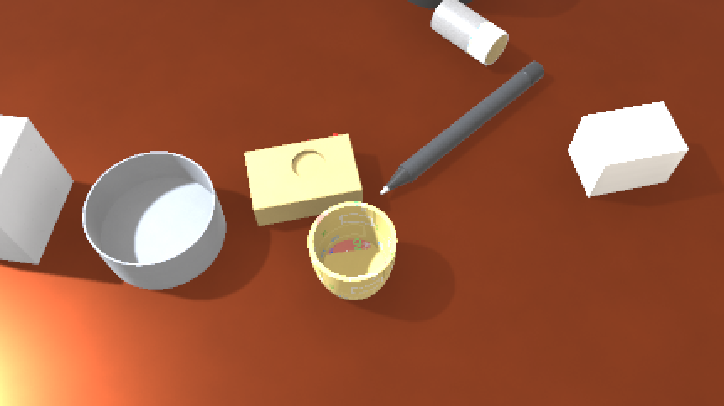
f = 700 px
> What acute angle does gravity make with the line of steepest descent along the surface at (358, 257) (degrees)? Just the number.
90
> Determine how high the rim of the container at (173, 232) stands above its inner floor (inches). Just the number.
1
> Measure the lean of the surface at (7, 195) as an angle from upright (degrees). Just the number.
0
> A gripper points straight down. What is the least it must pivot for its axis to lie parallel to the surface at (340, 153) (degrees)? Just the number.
90
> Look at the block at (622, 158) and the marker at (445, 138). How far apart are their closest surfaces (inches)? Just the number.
2
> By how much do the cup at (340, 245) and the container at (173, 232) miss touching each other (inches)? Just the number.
2
